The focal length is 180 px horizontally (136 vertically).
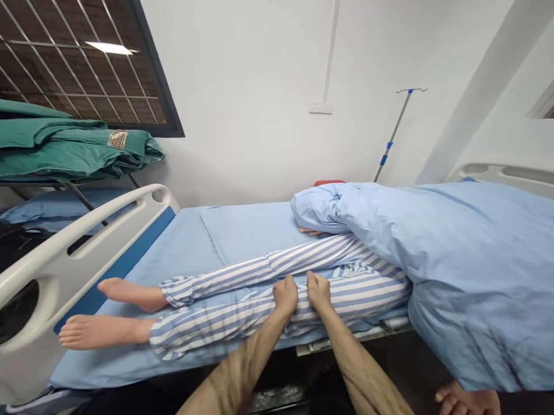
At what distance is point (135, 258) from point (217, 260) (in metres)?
0.318

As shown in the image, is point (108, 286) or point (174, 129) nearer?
point (108, 286)

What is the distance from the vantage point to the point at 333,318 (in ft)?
1.245

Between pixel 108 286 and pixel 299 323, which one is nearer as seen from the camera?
pixel 299 323

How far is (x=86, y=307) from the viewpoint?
1.813 ft

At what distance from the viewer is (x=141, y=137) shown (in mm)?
1183

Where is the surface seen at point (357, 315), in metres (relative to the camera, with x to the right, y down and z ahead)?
(0.220, 0.384, 0.463)

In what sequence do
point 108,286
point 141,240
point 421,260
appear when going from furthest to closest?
point 141,240 → point 108,286 → point 421,260

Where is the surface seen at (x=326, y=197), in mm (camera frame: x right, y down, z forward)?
(219, -56, 759)

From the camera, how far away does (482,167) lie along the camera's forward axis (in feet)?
3.807

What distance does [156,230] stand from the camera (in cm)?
91.7

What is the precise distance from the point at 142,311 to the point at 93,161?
92.8cm

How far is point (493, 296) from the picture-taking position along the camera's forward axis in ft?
0.980

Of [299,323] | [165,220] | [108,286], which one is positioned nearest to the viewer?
[299,323]

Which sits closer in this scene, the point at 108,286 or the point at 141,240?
the point at 108,286

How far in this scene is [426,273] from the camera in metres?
0.370

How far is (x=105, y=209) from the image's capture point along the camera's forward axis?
67.8cm

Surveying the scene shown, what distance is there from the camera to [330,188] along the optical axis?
0.847 m

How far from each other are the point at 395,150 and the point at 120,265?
6.058ft

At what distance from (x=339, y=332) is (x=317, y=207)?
525 millimetres

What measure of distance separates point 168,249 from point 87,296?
0.936ft

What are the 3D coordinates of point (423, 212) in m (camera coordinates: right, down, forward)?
(0.427, 0.018, 0.478)

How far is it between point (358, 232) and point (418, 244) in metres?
0.194
